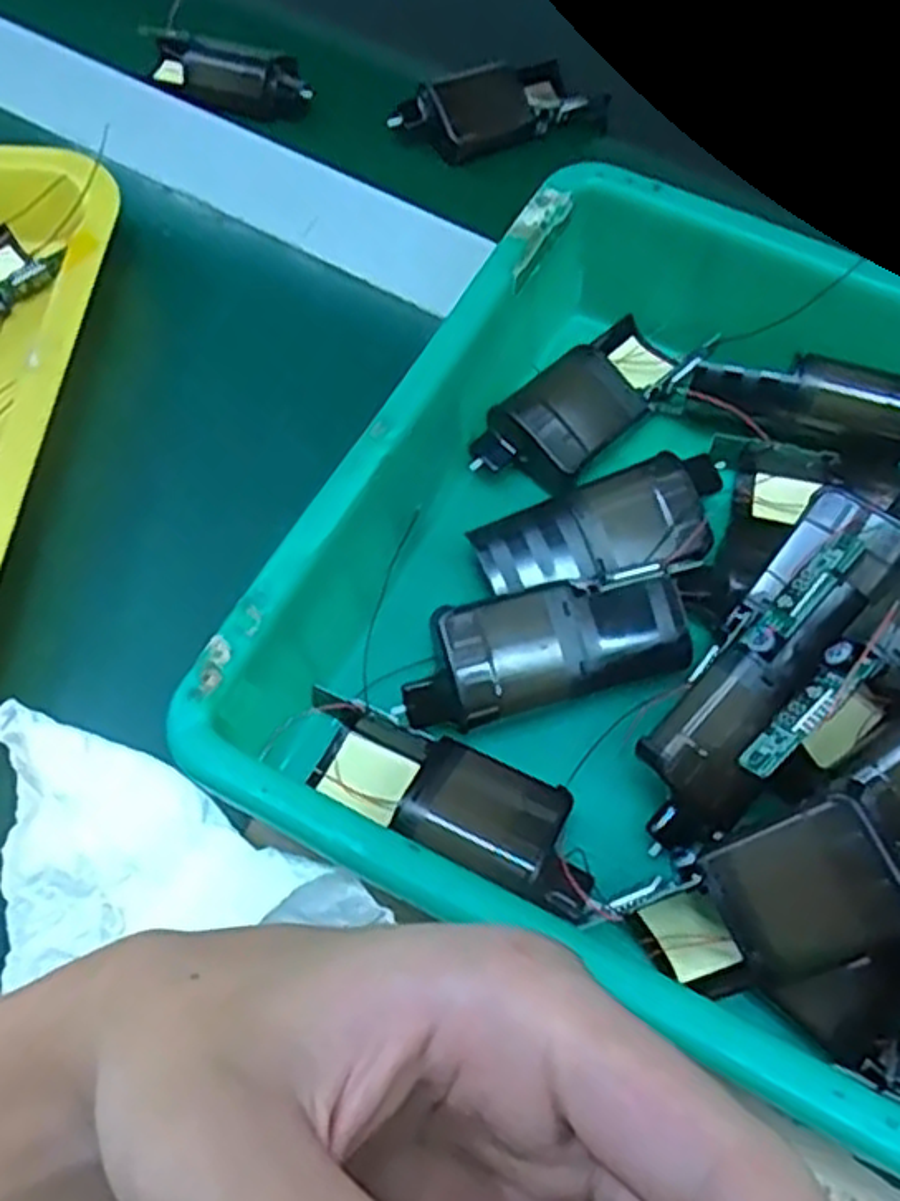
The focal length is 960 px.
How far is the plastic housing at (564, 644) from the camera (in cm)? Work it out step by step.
Edges: (402, 687), (684, 607)
Real span ≈ 9.0 cm
Apparent span = sqrt((684 - 402)^2 + (687 - 607)^2) = 293 px
Depth = focal length * real span / apparent span = 960 * 9.0 / 293 = 29.5 cm
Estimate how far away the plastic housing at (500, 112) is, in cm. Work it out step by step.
Edges: (387, 129), (558, 71)
Real span ≈ 8.4 cm
Apparent span = sqrt((558 - 387)^2 + (129 - 71)^2) = 181 px
Depth = focal length * real span / apparent span = 960 * 8.4 / 181 = 44.6 cm
